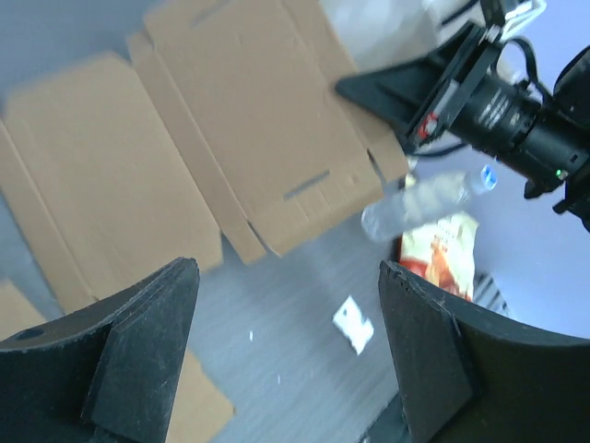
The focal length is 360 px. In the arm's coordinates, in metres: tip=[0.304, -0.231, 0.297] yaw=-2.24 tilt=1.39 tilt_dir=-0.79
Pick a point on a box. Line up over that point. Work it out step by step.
Box: pixel (226, 136)
Spot straight below the gripper: (137, 350)
Gap right in the picture ≈ 0.019 m
Gap up in the picture ≈ 0.181 m
Picture right, in the arm's axes = (cos(yaw), sin(yaw)) = (cos(-2.24), sin(-2.24)) = (-0.620, -0.784)
Picture up, in the arm's axes = (-sin(yaw), cos(yaw)) = (0.784, -0.620)
Move = gap right · picture right + gap up · picture up = 0.019 · (-0.620, -0.784) + 0.181 · (0.784, -0.620) = (0.130, -0.127) m
Target = tip + move = (0.304, -0.231) + (0.130, -0.127) = (0.434, -0.358) m
Length of the move = √(0.130² + (-0.127)²) = 0.182 m
Lined up before moving (within 0.02 m)? 0.182 ≥ 0.02, so no
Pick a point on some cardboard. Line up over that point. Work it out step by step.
Cardboard: pixel (201, 411)
Spot straight below the gripper: (137, 350)
Gap right in the picture ≈ 0.072 m
Gap up in the picture ≈ -0.053 m
Picture right, in the arm's axes = (cos(yaw), sin(yaw)) = (cos(-2.24), sin(-2.24)) = (-0.620, -0.784)
Picture up, in the arm's axes = (-sin(yaw), cos(yaw)) = (0.784, -0.620)
Move = gap right · picture right + gap up · picture up = 0.072 · (-0.620, -0.784) + (-0.053) · (0.784, -0.620) = (-0.086, -0.024) m
Target = tip + move = (0.304, -0.231) + (-0.086, -0.024) = (0.218, -0.255) m
Length of the move = √((-0.086)² + (-0.024)²) = 0.089 m
Lined up before moving (within 0.02 m)? 0.089 ≥ 0.02, so no
